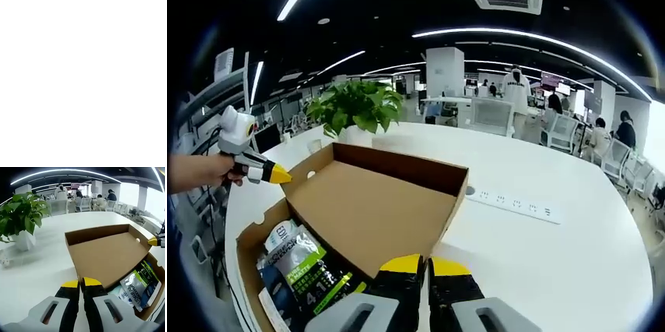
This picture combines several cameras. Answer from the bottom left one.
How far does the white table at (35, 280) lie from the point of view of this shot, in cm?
Roughly 21.2 centimetres.
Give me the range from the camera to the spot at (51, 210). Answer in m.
Roughly 1.411 metres.
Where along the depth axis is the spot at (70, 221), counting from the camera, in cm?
Roughly 62.0 centimetres.
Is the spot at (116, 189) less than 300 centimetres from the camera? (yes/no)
No.
